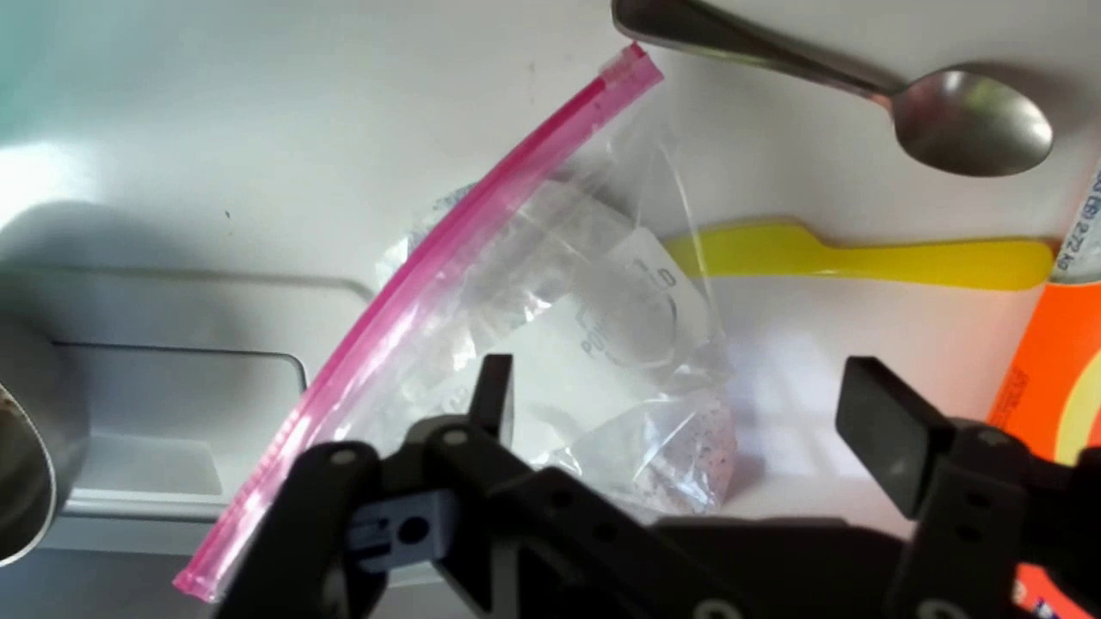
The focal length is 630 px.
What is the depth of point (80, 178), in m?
0.26
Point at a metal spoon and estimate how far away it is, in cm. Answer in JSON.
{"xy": [973, 124], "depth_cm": 23.2}
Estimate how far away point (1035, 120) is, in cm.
22.6
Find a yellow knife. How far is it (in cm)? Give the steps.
Pixel: (860, 253)
Endpoints: (701, 246), (1051, 264)
Span in the image = √((1051 − 701)² + (264 − 246)²) = 350 px
Physical span ≈ 14.5 cm
Depth = focal length × physical span ÷ span in the image = 630 × 14.5 ÷ 350 = 26.1 cm
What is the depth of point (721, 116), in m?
0.24
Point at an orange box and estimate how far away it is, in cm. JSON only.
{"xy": [1061, 369], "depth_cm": 26.0}
